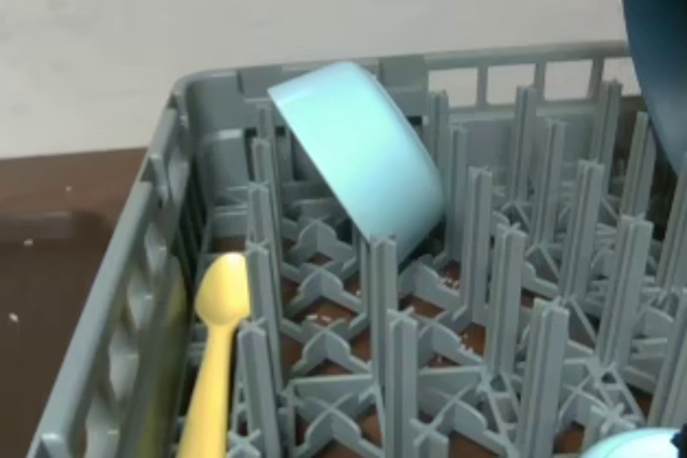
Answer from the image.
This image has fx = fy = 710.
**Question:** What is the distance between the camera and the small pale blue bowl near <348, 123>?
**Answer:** about 13.7 inches

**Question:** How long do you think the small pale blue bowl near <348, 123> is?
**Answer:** about 4.1 inches

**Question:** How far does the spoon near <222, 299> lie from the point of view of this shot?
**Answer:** about 14.5 inches

